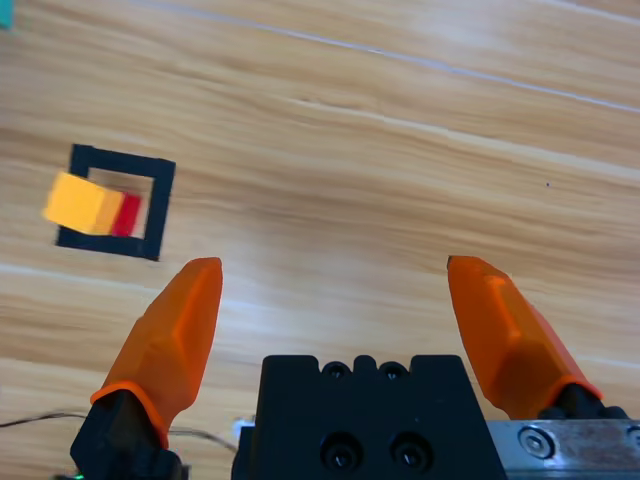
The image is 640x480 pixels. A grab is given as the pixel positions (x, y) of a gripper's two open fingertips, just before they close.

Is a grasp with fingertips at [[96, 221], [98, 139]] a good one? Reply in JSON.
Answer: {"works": false, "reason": "finger_hits_object"}

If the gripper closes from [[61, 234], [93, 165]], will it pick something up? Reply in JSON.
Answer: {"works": true}

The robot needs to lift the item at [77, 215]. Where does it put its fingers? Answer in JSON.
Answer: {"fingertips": [[90, 247], [96, 165]]}

